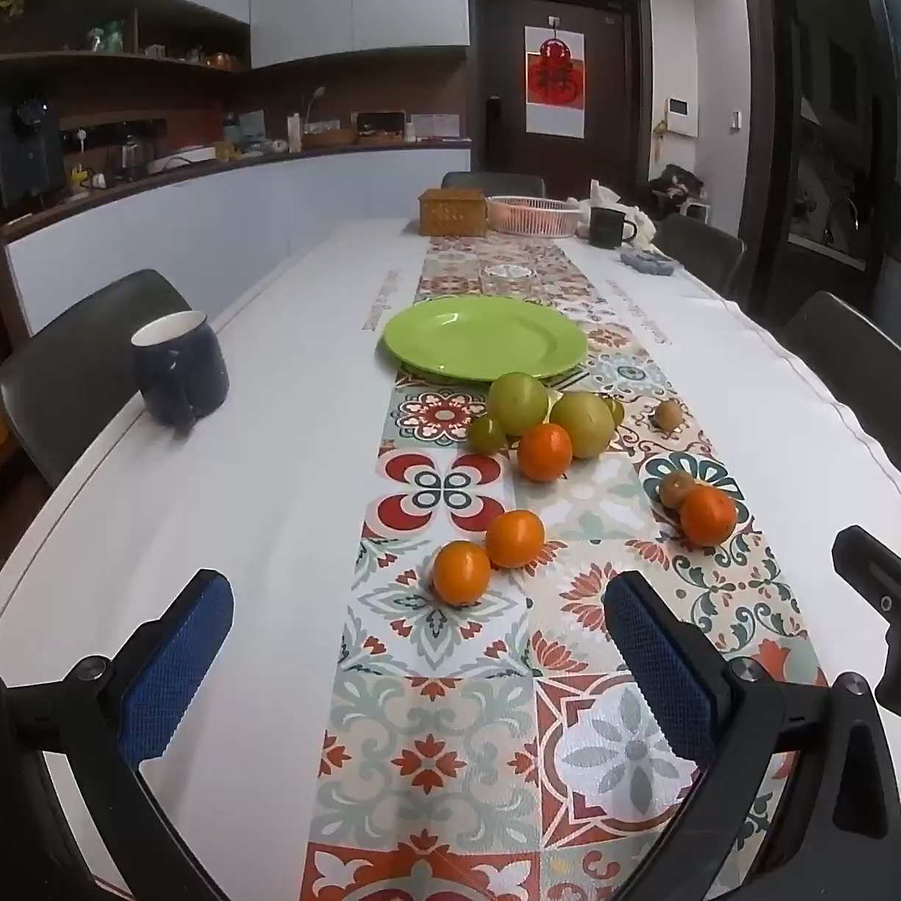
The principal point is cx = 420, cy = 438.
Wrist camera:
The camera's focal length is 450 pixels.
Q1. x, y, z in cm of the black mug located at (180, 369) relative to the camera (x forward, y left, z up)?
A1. (34.7, 20.4, 6.6)

